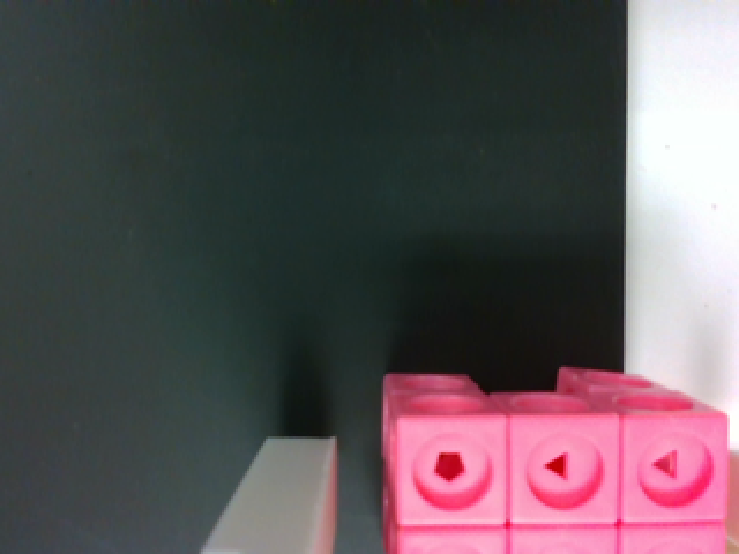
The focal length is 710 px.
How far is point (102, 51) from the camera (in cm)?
15.6
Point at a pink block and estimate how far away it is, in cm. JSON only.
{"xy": [562, 444], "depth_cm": 12.5}
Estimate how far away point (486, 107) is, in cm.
16.0
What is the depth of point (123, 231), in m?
0.159
